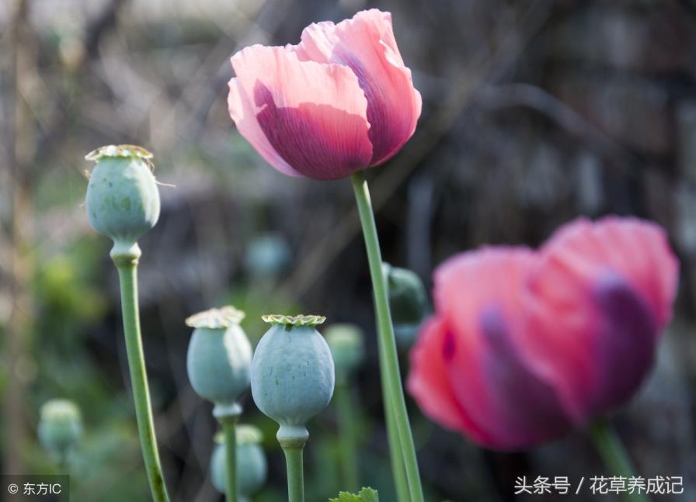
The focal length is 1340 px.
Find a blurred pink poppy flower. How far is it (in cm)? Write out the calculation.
Position in the image: (544, 331)
Opposite edges: (421, 406), (673, 254)
Apparent size = √((673 - 421)² + (406 - 254)²) = 294 px
Actual size ≈ 9.5 cm
Depth = focal length · actual size / apparent size = 1340 · 9.5 / 294 = 43.3 cm
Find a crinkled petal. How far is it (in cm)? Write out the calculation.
Position in the image: (600, 310)
Opposite edges: (574, 419), (622, 219)
Apparent size = √((622 - 574)² + (419 - 219)²) = 206 px
Actual size ≈ 6.6 cm
Depth = focal length · actual size / apparent size = 1340 · 6.6 / 206 = 42.9 cm
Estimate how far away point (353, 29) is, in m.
0.36
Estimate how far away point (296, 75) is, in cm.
35.5
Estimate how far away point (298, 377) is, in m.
0.33
